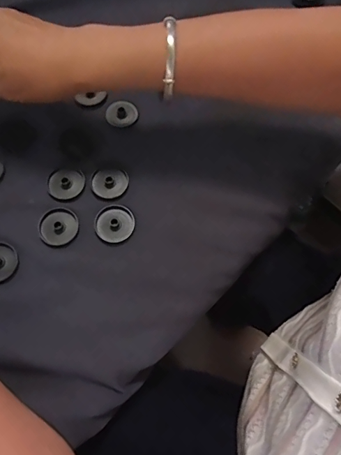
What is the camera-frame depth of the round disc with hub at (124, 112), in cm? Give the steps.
Opposite edges: (105, 114), (138, 114)
Physical size across the view ≈ 3.2 cm
Size in pixels = 138 - 105 = 33 px
Focal length ≈ 410 px
Depth = focal length · physical size / size in pixels = 410 · 3.2 / 33 = 39.8 cm
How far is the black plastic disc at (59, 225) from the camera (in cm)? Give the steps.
Opposite edges: (38, 228), (79, 228)
Physical size across the view ≈ 3.4 cm
Size in pixels = 79 - 38 = 41 px
Depth = focal length · physical size / size in pixels = 410 · 3.4 / 41 = 34.0 cm
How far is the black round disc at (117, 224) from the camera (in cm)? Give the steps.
Opposite edges: (94, 224), (135, 224)
Physical size across the view ≈ 3.5 cm
Size in pixels = 135 - 94 = 41 px
Depth = focal length · physical size / size in pixels = 410 · 3.5 / 41 = 35.0 cm
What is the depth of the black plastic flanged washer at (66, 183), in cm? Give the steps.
Opposite edges: (47, 185), (84, 185)
Physical size across the view ≈ 3.3 cm
Size in pixels = 84 - 47 = 37 px
Depth = focal length · physical size / size in pixels = 410 · 3.3 / 37 = 36.6 cm
